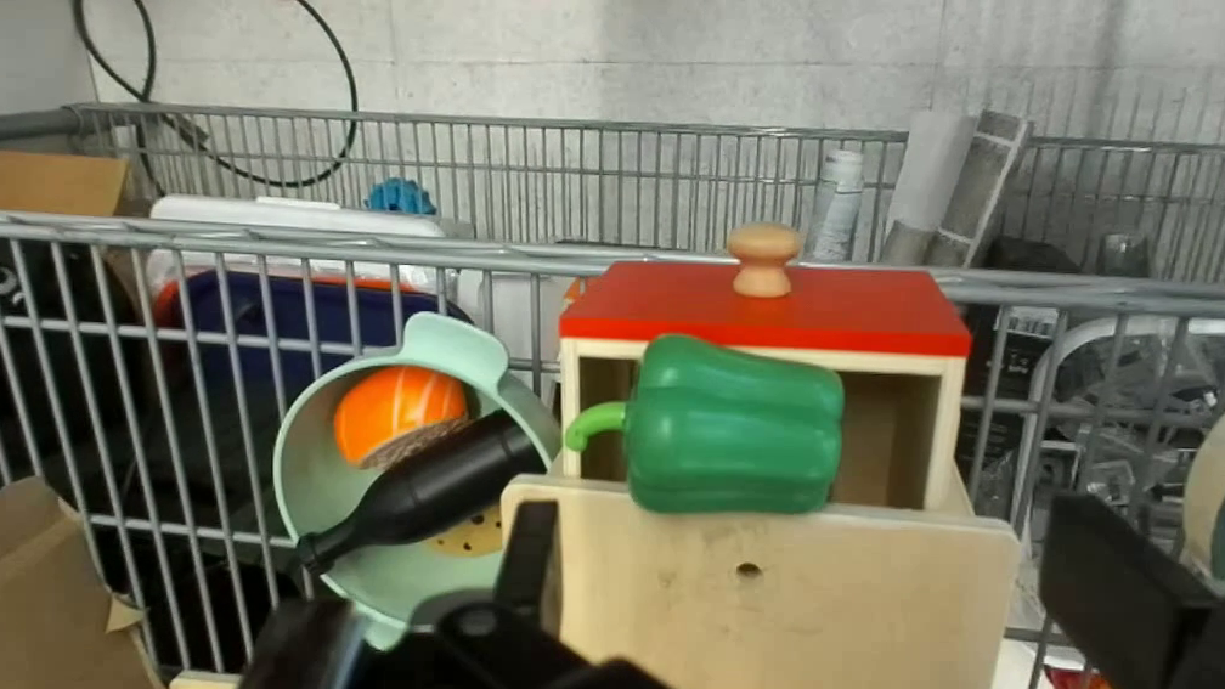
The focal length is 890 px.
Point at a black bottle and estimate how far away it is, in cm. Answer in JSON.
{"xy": [434, 490], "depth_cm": 33.7}
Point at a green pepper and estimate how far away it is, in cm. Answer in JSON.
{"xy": [730, 414], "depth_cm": 22.4}
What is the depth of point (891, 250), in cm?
86.4
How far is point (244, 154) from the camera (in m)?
0.976
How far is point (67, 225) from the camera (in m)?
0.384
